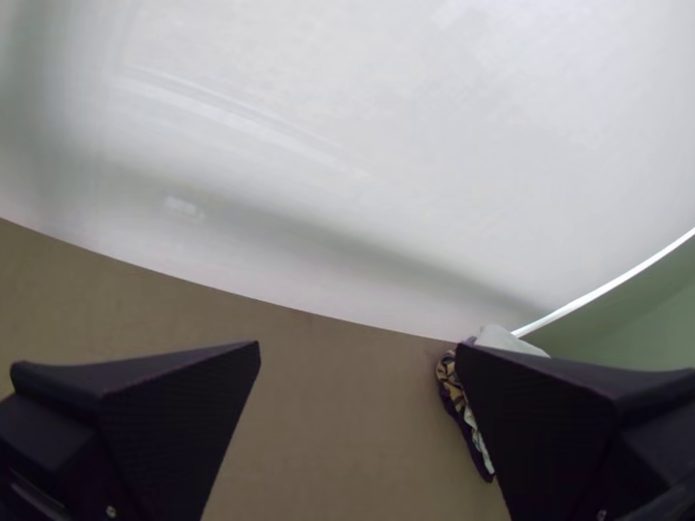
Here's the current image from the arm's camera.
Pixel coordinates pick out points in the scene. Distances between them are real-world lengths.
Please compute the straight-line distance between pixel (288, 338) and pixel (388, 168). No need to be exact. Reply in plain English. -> Roughly 0.30 m.
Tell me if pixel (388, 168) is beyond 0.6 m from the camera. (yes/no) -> No.
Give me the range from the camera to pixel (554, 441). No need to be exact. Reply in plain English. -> It's roughly 0.05 m from the lens.
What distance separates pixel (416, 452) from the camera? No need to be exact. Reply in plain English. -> 0.53 m from the camera.
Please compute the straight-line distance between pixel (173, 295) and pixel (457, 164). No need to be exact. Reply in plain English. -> It's about 0.43 m.
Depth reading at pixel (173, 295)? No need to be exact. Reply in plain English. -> Maybe 0.43 m.
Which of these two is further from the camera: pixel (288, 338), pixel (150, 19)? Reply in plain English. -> I think pixel (288, 338).
